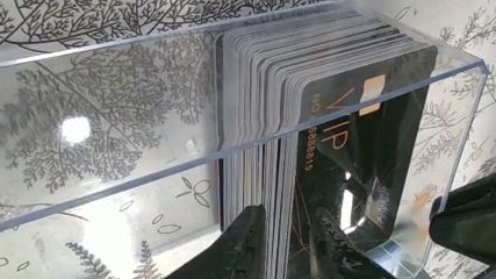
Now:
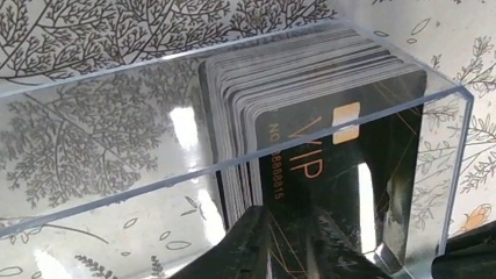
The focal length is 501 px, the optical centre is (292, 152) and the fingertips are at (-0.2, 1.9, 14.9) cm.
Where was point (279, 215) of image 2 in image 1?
[307, 186]
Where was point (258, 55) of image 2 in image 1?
[272, 31]
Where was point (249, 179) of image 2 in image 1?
[278, 153]
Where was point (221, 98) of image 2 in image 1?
[251, 71]
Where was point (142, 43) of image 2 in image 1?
[161, 13]
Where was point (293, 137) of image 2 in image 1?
[332, 109]
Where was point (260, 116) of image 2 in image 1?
[307, 86]
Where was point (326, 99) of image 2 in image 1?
[358, 72]
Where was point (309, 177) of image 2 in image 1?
[335, 148]
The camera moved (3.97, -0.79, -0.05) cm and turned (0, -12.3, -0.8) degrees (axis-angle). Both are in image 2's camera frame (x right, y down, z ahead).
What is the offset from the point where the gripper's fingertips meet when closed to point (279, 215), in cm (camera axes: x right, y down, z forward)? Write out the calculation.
Same point in image 1: (307, 186)
Lens distortion: small
With the camera's turn undone = (307, 186) rotated by (0, 12.3, 0.8) degrees = (417, 188)
Shift in x = 417 − 279 = 138 px
Pixels from centre = 417 − 292 = 125 px
Depth = (focal length × move right − pixels from centre × move ahead) / shift = (501 × 3.97 − 125 × (-0.05)) / 138 = (1988.97 − (-6.25)) / 138 = 1995.22 / 138 = 14.5 cm
Right of the camera = (x − centre x) × depth / focal length = (279 − 292) × 14.5 / 501 = -0.4 cm
Down from the camera = (y − centre y) × depth / focal length = (215 − 152) × 14.5 / 501 = 1.8 cm
Offset = (right, down, depth) − fingertips = (-0.4, 1.8, 14.5) − (-0.2, 1.9, 14.9) = (-0.2, -0.1, -0.4) cm
Would the fingertips close on that exact spot? yes
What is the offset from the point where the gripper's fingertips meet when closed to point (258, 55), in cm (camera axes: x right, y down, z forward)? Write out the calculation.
Same point in image 1: (272, 31)
Lens distortion: small
With the camera's turn undone = (272, 31) rotated by (0, 12.3, 0.8) degrees = (382, 30)
Shift in x = 382 − 258 = 124 px
Pixels from centre = 382 − 292 = 90 px
Depth = (focal length × move right − pixels from centre × move ahead) / shift = (501 × 3.97 − 90 × (-0.05)) / 124 = (1988.97 − (-4.5)) / 124 = 1993.47 / 124 = 16.1 cm
Right of the camera = (x − centre x) × depth / focal length = (258 − 292) × 16.1 / 501 = -1.1 cm
Down from the camera = (y − centre y) × depth / focal length = (55 − 152) × 16.1 / 501 = -3.1 cm
Offset = (right, down, depth) − fingertips = (-1.1, -3.1, 16.1) − (-0.2, 1.9, 14.9) = (-0.9, -5.0, 1.2) cm
Would the fingertips close on that exact spot? no
